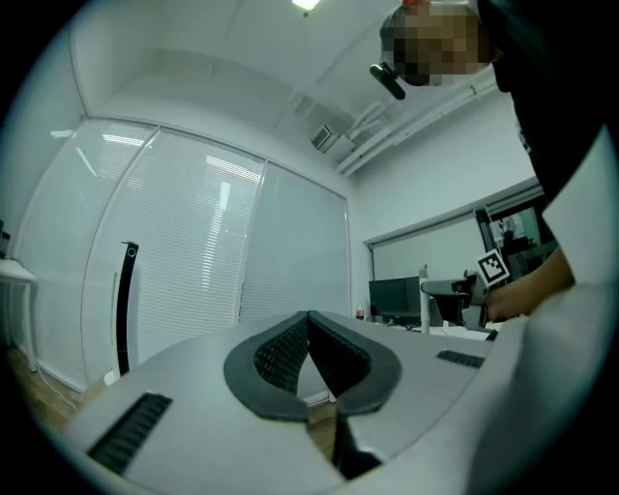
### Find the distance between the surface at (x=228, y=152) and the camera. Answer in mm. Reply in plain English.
The surface at (x=228, y=152) sits 1110 mm from the camera.

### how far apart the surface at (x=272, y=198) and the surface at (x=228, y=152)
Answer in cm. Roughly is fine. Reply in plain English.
The distance from the surface at (x=272, y=198) to the surface at (x=228, y=152) is 61 cm.

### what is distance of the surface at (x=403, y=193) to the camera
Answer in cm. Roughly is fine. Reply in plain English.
Relative to the camera, the surface at (x=403, y=193) sits at a depth of 148 cm.

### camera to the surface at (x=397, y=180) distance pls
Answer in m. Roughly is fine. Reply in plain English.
The surface at (x=397, y=180) sits 1.57 m from the camera.

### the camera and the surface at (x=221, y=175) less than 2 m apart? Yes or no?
yes

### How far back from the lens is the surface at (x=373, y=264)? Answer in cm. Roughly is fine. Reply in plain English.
In camera coordinates, the surface at (x=373, y=264) has a depth of 179 cm.

